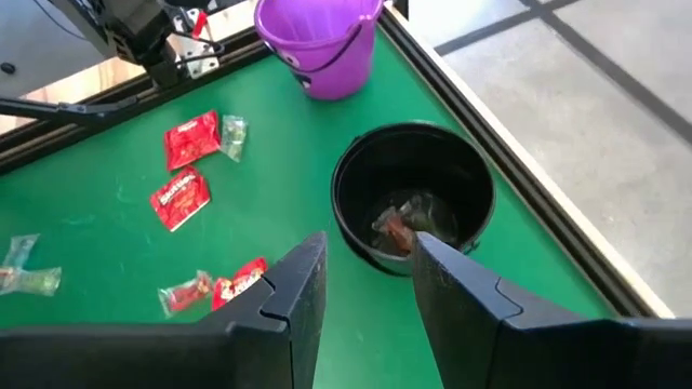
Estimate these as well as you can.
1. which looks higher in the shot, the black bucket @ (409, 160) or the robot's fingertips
The black bucket @ (409, 160).
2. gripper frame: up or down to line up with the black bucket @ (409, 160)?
Down.
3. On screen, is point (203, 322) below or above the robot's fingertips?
Below.
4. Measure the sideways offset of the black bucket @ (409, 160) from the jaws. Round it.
Right 6 cm.
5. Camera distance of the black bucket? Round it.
~39 cm.
